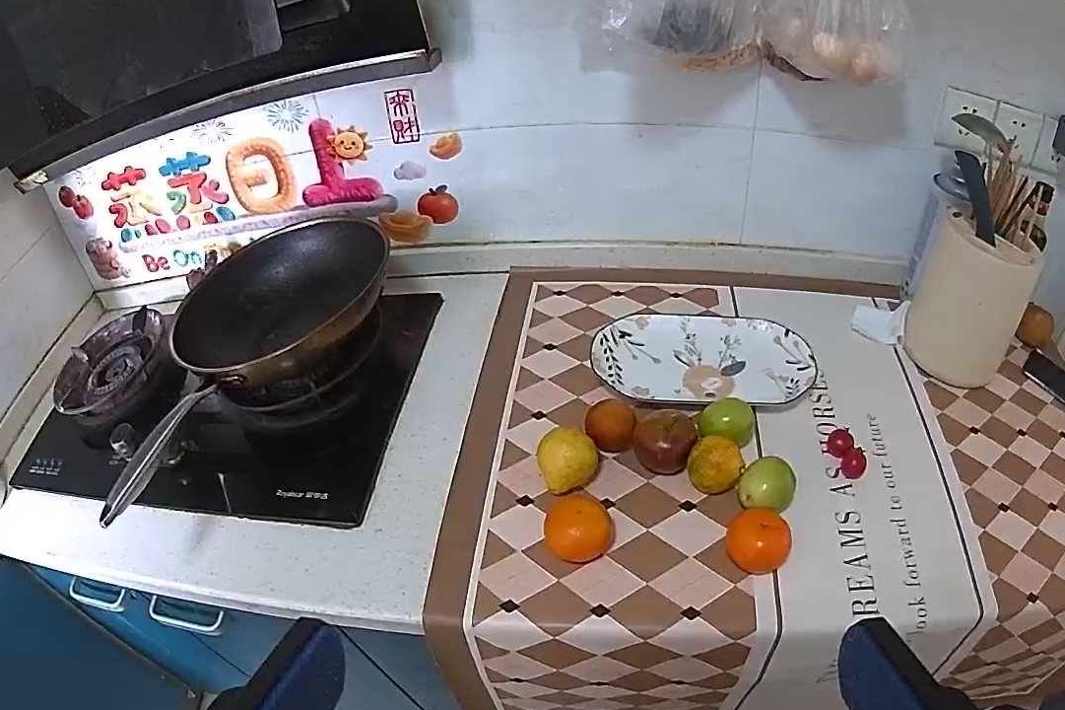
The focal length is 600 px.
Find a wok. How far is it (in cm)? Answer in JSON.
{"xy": [280, 307], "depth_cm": 74.7}
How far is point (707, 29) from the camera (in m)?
0.518
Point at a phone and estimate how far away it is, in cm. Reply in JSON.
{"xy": [1040, 369], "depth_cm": 72.0}
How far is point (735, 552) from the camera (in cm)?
54.6
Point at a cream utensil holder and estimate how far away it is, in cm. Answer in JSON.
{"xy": [975, 289], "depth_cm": 60.8}
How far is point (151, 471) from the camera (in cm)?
47.3
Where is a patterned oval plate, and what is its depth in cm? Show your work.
Pixel: (646, 356)
Edge pixels: (591, 355), (815, 363)
Apparent span = √((815 − 591)² + (363 − 355)²) = 224 px
Physical span ≈ 27.9 cm
Depth = focal length × physical span / apparent span = 600 × 27.9 / 224 = 74.7 cm
